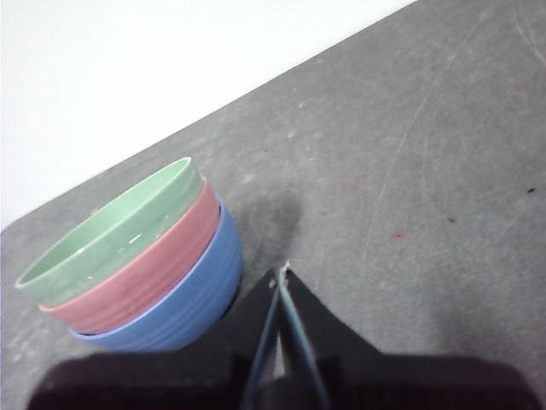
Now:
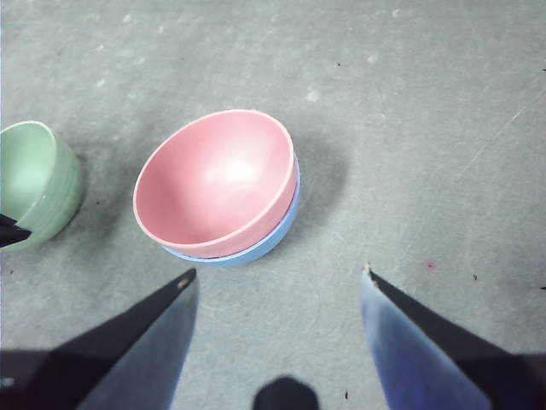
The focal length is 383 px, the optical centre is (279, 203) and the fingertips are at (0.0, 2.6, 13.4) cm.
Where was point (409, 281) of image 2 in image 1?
[383, 259]
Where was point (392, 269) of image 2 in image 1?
[361, 258]
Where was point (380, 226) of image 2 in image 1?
[336, 231]
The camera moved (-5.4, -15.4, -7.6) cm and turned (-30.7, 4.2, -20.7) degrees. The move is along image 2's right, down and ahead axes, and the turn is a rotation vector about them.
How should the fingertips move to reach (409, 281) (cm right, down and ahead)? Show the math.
Match in image 1: (383, 259)
Lens distortion: small
Corrected for the turn = (383, 259) rotated by (30.7, -4.2, 20.7) degrees = (368, 82)
Disparity in y = 82 - 281 = -199 px
Pixels from centre = 82 - 203 = -121 px
Depth = (focal length · move down - pixels from centre · move ahead) / disparity = (383 · (-15.4) - (-121) · (-7.6)) / (-199) = (-5898.2 - 919.6) / (-199) = -6817.8 / (-199) = 34.3 cm
Right of the camera = (x - centre x) · depth / focal length = (409 - 279) · 34.3 / 383 = 11.6 cm
Down from the camera = (y - centre y) · depth / focal length = (281 - 203) · 34.3 / 383 = 7.0 cm
Offset = (right, down, depth) - fingertips = (11.6, 7.0, 34.3) - (0.0, 2.6, 13.4) = (11.6, 4.4, 20.9) cm
Between the fingers? no
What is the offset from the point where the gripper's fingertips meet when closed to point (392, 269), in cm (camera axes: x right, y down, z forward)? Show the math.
Match in image 1: (361, 258)
Lens distortion: small
Corrected for the turn = (361, 258) rotated by (30.7, -4.2, 20.7) degrees = (348, 72)
Disparity in y = 72 - 269 = -197 px
Pixels from centre = 72 - 203 = -131 px
Depth = (focal length · move down - pixels from centre · move ahead) / disparity = (383 · (-15.4) - (-131) · (-7.6)) / (-197) = (-5898.2 - 995.6) / (-197) = -6893.8 / (-197) = 35.0 cm
Right of the camera = (x - centre x) · depth / focal length = (392 - 279) · 35.0 / 383 = 10.3 cm
Down from the camera = (y - centre y) · depth / focal length = (269 - 203) · 35.0 / 383 = 6.0 cm
Offset = (right, down, depth) - fingertips = (10.3, 6.0, 35.0) - (0.0, 2.6, 13.4) = (10.3, 3.4, 21.6) cm
Between the fingers? no
